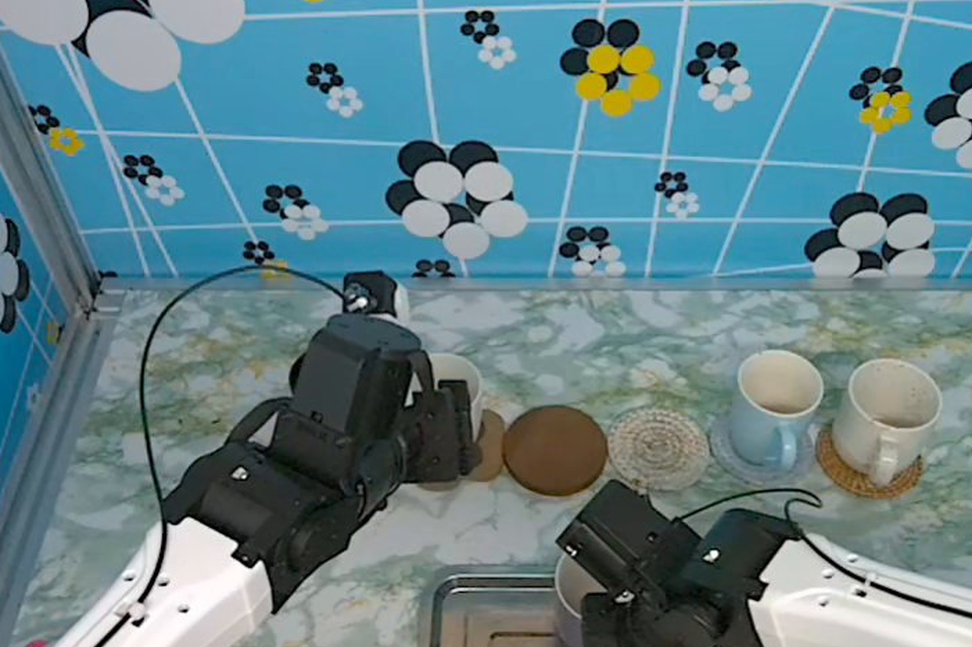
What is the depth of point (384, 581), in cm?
98.3
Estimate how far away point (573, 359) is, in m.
1.162
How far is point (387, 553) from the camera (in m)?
1.007
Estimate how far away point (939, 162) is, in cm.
113.1
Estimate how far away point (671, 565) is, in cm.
66.8
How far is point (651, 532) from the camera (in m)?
0.675
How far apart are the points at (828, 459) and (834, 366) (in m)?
0.138
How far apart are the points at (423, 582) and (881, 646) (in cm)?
52.4
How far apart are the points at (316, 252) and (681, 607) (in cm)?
76.4
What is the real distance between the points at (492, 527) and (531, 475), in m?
0.071
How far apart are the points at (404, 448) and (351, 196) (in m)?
0.583
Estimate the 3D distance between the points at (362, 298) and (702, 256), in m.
0.691
